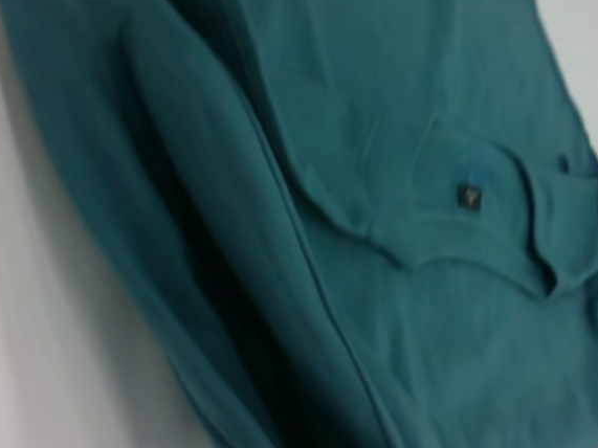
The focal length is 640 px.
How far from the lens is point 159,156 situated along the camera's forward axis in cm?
23.2

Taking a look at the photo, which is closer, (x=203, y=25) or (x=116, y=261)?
(x=116, y=261)

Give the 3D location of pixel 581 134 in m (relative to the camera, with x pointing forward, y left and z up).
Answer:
(0.564, -0.243, 0.077)

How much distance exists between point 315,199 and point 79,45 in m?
0.124

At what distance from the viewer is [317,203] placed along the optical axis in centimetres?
29.9

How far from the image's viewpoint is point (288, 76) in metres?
0.314

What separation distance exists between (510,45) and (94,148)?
39.4 cm

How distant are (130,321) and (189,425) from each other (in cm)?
4.0

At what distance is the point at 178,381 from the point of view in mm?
213

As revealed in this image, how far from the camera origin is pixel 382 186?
34.0cm

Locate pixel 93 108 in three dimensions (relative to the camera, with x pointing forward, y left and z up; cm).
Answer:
(21.8, 7.0, 4.0)

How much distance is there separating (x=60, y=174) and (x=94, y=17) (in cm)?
6.2

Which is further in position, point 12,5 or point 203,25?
point 203,25

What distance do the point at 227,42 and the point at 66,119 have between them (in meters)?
0.086

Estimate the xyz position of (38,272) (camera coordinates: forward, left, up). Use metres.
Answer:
(0.190, 0.078, -0.015)

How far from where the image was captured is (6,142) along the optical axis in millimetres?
197

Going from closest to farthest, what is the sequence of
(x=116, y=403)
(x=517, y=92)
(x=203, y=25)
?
(x=116, y=403), (x=203, y=25), (x=517, y=92)

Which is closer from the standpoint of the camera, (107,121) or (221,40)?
(107,121)

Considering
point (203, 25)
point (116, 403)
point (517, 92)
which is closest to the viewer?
point (116, 403)

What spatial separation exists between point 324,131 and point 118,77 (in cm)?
12.1

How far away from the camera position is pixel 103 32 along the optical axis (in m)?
0.228

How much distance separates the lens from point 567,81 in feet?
1.921

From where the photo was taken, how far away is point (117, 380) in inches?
7.75
